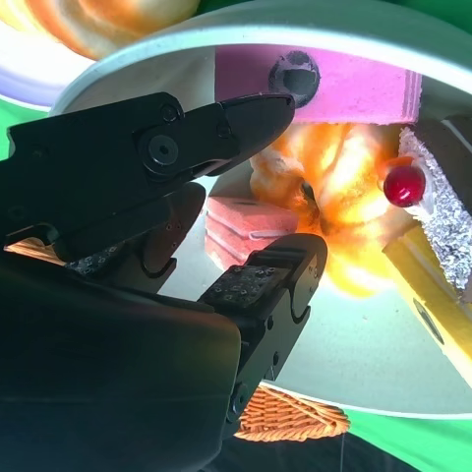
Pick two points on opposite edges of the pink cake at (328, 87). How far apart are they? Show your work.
Real size ≈ 6.7 cm
Edge pixels: (215, 76), (419, 97)
Apparent size = √((419 - 215)² + (97 - 76)²) = 205 px
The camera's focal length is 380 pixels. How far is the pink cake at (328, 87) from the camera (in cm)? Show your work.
Distance from the camera = focal length × real size / apparent size = 380 × 6.7 / 205 = 12.4 cm
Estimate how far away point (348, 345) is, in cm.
20.8
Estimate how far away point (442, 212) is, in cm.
11.7
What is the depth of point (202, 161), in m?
0.08
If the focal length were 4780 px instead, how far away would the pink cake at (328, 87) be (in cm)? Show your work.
Distance from the camera = focal length × real size / apparent size = 4780 × 6.7 / 205 = 156.2 cm
